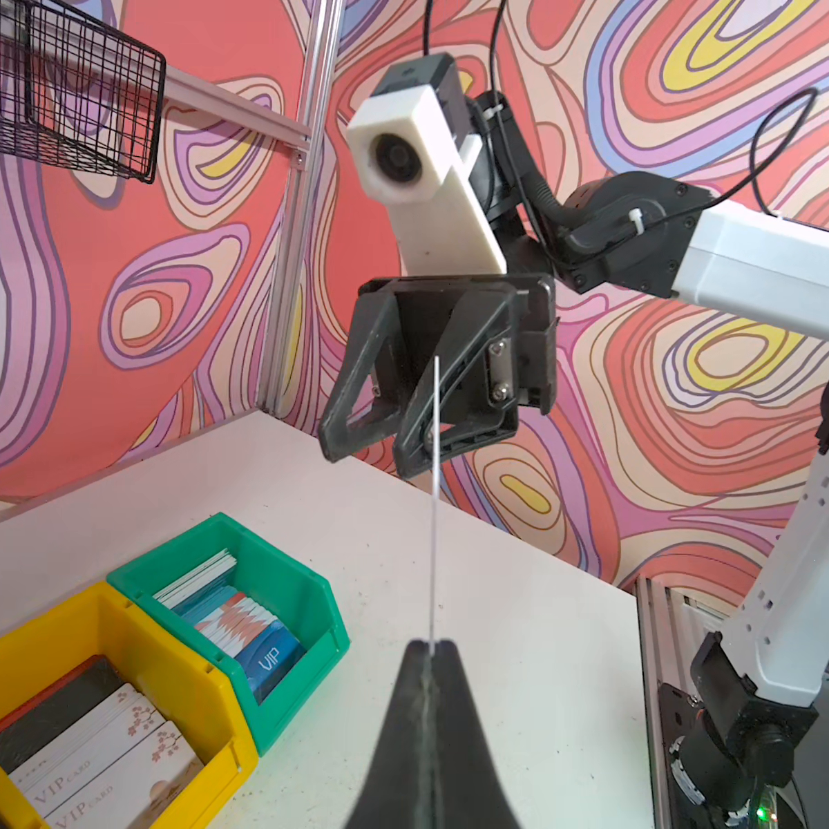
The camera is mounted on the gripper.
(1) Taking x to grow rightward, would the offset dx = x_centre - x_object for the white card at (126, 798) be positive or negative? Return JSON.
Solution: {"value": "positive"}
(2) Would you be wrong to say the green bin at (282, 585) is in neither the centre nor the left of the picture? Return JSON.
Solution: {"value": "yes"}
